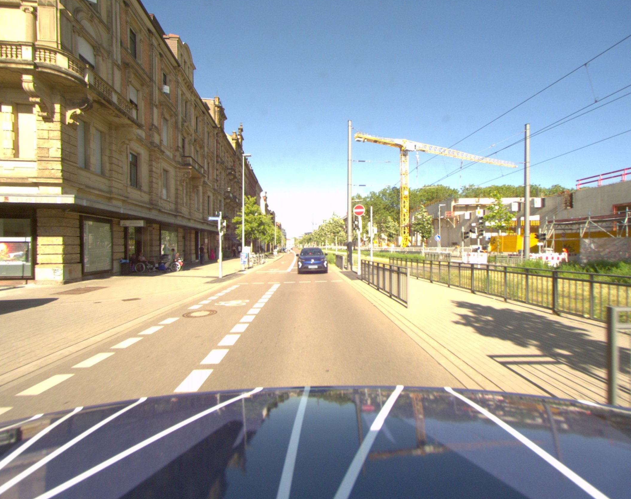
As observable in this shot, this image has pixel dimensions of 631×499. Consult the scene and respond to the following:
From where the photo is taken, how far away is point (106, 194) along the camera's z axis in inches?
536

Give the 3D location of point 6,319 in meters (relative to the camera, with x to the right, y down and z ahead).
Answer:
(-7.65, 1.74, 6.54)

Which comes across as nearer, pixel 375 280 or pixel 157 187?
pixel 375 280

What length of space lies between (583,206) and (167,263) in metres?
40.2

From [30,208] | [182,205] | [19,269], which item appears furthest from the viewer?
[182,205]

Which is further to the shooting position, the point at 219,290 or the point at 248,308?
the point at 219,290

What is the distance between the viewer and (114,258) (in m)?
14.1

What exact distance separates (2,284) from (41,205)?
457 cm

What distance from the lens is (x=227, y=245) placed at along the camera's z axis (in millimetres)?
39779

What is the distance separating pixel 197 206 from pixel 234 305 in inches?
906

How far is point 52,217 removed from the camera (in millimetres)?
10736

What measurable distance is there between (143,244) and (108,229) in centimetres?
424

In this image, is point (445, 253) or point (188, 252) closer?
point (188, 252)

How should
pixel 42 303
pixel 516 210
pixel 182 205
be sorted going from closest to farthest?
pixel 42 303, pixel 182 205, pixel 516 210

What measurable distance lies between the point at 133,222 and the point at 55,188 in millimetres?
3831

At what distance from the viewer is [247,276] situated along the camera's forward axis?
1654 centimetres

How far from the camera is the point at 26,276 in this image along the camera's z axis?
10.7 m

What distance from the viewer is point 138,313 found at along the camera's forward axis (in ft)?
23.7

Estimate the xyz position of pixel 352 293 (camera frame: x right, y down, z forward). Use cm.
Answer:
(132, 156, 985)

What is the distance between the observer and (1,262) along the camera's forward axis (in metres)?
10.7

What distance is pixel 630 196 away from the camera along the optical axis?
83.1ft

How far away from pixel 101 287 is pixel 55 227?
292 centimetres

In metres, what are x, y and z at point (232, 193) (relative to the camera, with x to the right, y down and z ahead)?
(-11.94, -8.01, 38.89)
